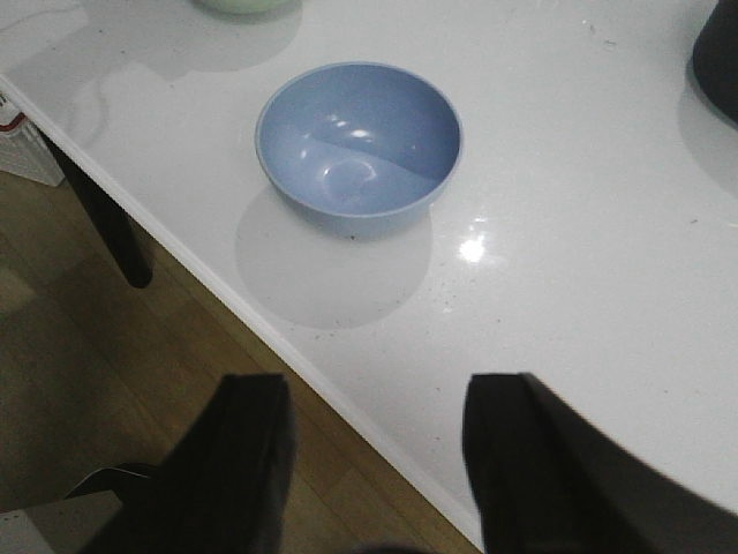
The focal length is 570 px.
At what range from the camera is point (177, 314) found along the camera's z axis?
121.0 cm

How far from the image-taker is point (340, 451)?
3.531ft

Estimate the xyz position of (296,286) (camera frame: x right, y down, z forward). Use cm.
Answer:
(-4.5, 1.5, 37.6)

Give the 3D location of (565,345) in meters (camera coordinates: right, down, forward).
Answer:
(0.126, 0.052, 0.359)

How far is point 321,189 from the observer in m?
0.41

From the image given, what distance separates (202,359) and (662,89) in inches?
37.70

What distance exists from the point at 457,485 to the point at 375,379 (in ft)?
0.24

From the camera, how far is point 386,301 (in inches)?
14.63

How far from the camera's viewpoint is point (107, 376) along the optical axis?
113.8 centimetres

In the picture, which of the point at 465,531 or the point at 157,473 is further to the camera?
the point at 465,531

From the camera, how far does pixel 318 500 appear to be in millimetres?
1036

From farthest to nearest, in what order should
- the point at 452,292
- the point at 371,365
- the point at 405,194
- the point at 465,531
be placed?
the point at 405,194 → the point at 452,292 → the point at 371,365 → the point at 465,531

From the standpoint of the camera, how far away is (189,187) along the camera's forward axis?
1.364ft

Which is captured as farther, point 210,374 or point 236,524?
point 210,374

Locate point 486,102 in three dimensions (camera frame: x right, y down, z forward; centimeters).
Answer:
(9.9, -13.2, 46.7)

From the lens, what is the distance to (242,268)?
0.38 m

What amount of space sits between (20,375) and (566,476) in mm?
1285

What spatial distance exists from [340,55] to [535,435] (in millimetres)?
451

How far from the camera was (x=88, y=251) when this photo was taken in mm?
1284

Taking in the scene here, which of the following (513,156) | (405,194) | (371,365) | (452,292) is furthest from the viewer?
(513,156)

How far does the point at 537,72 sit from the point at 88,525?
746 mm

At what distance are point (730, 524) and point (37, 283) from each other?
139.4 cm

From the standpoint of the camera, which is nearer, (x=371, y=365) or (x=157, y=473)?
(x=157, y=473)
